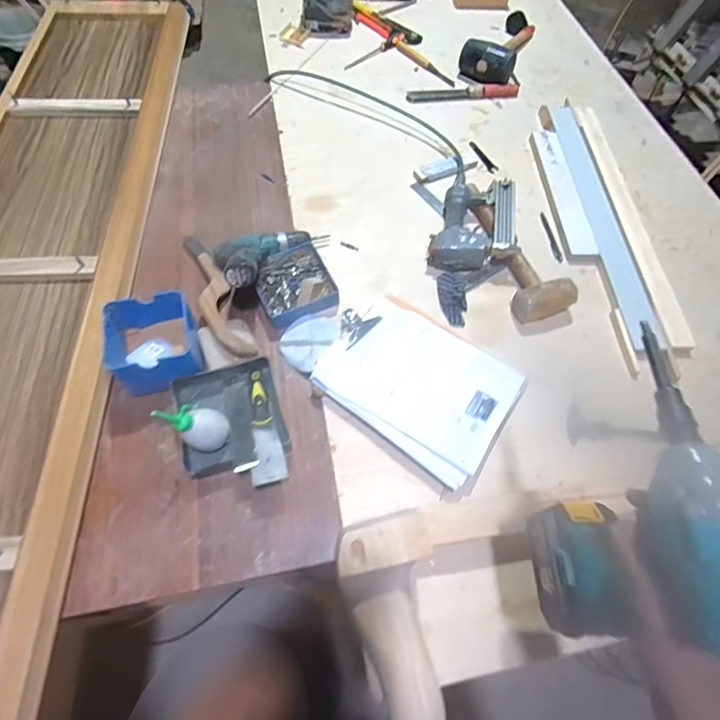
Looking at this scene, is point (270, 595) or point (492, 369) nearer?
point (492, 369)

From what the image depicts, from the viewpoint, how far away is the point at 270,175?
95.4cm

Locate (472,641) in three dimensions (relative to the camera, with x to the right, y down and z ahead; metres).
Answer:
(0.146, 0.365, 0.566)

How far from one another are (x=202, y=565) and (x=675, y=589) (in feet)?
1.81

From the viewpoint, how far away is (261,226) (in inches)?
35.64

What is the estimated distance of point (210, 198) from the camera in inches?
36.33

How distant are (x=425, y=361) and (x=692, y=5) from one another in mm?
2147

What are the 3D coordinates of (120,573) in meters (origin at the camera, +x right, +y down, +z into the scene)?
(-0.327, 0.292, 0.595)

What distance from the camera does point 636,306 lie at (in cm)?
80.6

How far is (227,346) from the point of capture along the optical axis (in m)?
0.70

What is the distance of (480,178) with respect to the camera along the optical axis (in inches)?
38.10

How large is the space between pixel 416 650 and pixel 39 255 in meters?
0.89

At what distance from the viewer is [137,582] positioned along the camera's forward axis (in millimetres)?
588

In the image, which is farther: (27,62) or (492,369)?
(27,62)

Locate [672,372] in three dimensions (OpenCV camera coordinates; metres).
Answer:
(0.539, 0.021, 0.752)

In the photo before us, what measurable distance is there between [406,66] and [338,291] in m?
0.76

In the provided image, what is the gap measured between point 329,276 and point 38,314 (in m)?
0.50

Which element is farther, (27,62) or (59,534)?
(27,62)

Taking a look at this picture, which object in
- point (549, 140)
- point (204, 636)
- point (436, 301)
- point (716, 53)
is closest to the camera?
point (436, 301)

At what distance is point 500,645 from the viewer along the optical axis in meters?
0.57

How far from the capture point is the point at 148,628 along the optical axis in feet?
3.78

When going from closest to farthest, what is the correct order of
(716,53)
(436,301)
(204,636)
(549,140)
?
(436,301), (549,140), (204,636), (716,53)

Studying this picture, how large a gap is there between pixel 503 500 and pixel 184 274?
69.0cm
